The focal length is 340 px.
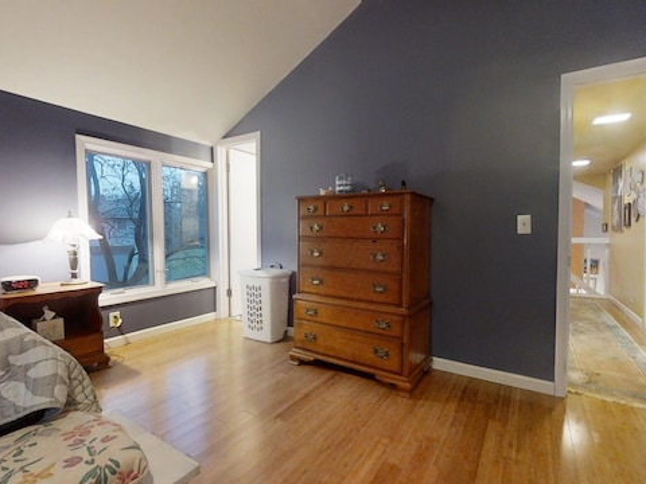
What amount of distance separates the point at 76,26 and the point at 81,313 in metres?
2.00

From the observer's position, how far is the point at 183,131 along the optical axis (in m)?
3.36

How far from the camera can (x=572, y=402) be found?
1.89m

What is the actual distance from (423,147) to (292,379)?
6.19 feet

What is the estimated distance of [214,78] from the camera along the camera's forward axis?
9.65ft

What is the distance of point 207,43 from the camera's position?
8.57ft

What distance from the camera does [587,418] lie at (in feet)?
5.65

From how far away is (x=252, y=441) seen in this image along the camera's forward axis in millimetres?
1671

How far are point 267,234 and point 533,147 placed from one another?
7.82 feet

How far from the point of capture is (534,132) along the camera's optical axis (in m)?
2.00

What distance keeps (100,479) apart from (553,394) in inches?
89.9

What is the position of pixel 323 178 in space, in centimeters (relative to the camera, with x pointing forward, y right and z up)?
(299, 2, 56)

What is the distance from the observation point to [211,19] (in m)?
2.45

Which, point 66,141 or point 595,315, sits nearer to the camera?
point 66,141

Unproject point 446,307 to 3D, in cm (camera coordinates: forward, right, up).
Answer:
(237, 89, -47)

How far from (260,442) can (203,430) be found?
328 mm

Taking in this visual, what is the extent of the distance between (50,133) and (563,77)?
3.50 m

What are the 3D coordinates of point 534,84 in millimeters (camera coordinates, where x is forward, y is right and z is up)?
(1998, 1316, 978)

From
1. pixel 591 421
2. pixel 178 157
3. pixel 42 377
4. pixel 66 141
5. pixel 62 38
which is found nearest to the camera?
pixel 42 377

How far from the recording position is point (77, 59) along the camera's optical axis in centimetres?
235

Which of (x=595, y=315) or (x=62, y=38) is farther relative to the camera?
(x=595, y=315)

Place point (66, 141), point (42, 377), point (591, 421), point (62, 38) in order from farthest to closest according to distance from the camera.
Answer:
point (66, 141) > point (62, 38) > point (591, 421) > point (42, 377)

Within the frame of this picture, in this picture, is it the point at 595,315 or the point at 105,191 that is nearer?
the point at 105,191
